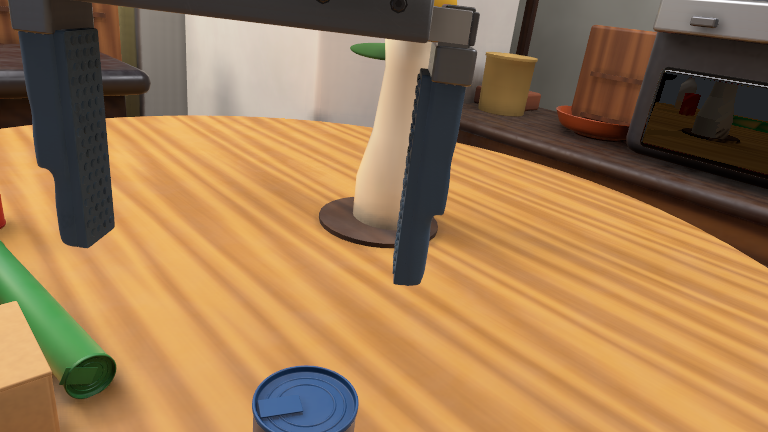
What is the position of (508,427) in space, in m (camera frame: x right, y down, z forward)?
(0.102, 0.173, 0.430)

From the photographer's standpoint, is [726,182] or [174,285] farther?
[726,182]

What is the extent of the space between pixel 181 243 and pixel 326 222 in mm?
198

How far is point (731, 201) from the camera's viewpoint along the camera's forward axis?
1.09 metres

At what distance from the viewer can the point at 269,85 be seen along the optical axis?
5.019 ft

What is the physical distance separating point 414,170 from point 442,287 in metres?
0.47

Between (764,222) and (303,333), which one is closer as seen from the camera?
(303,333)

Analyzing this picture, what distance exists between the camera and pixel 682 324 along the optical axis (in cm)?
61.7

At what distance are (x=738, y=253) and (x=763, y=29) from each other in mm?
526

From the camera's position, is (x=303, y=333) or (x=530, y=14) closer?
(x=303, y=333)

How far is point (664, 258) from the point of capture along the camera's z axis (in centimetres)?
79.3

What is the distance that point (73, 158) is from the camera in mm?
177

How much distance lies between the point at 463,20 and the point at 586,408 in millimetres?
413

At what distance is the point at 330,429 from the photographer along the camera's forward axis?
0.963ft

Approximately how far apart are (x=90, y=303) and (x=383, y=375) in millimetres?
301

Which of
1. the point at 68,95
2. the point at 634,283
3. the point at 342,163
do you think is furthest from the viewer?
the point at 342,163

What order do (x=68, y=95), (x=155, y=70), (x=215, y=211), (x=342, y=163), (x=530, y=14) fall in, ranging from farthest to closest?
1. (x=530, y=14)
2. (x=155, y=70)
3. (x=342, y=163)
4. (x=215, y=211)
5. (x=68, y=95)

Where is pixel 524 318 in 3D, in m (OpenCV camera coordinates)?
(0.157, 0.115, 0.589)

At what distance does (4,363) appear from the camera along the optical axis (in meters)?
0.30

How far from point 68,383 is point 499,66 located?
1.49 m

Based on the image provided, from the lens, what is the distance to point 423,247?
0.606ft

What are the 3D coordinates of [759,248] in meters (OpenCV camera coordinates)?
(0.788, 0.068, 1.103)

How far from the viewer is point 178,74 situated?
76.64 inches
